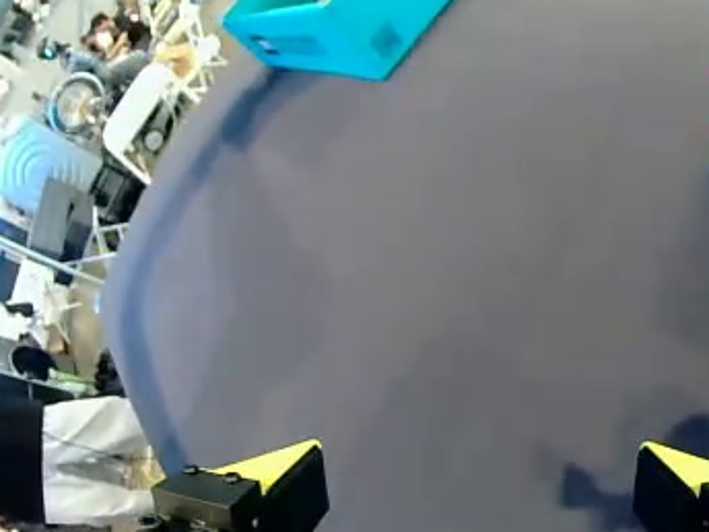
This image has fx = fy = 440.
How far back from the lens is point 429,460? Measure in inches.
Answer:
13.1 inches
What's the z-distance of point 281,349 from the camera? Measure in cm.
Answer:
47.9 centimeters
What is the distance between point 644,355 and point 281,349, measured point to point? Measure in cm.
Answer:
36.7 centimeters
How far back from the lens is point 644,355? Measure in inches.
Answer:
10.0 inches
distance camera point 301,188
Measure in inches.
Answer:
21.8 inches
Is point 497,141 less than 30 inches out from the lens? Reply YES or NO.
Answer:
YES
